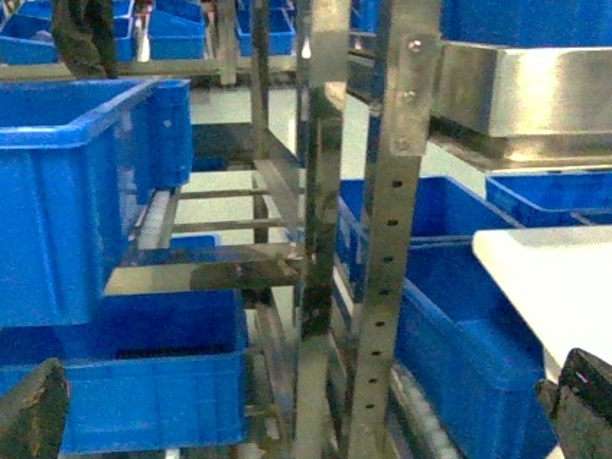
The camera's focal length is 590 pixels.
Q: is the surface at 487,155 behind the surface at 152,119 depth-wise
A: no
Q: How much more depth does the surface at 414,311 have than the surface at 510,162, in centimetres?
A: ~37.8 cm
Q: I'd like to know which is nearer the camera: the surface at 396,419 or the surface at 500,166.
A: the surface at 500,166
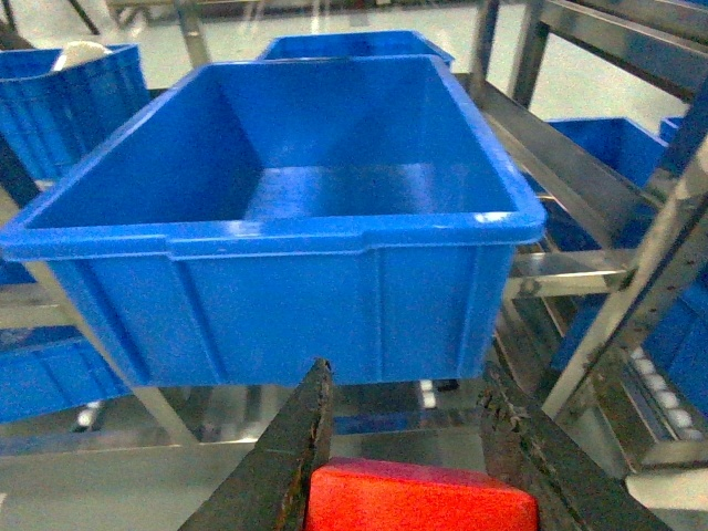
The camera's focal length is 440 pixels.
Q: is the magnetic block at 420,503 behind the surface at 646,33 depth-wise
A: no
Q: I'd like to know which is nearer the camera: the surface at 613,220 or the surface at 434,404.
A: the surface at 613,220
